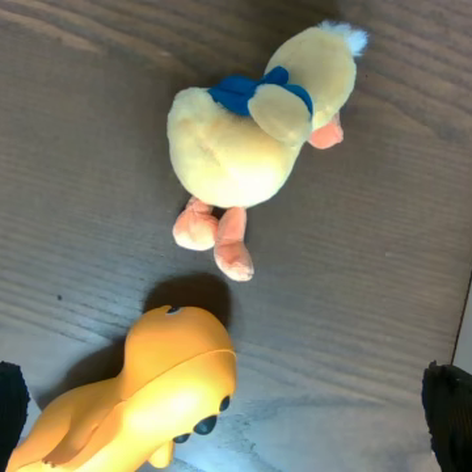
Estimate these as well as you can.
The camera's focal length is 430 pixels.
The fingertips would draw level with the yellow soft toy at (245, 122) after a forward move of 140mm.
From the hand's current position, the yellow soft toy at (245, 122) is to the right.
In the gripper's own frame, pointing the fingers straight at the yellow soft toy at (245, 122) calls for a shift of 12mm right and 31mm up.
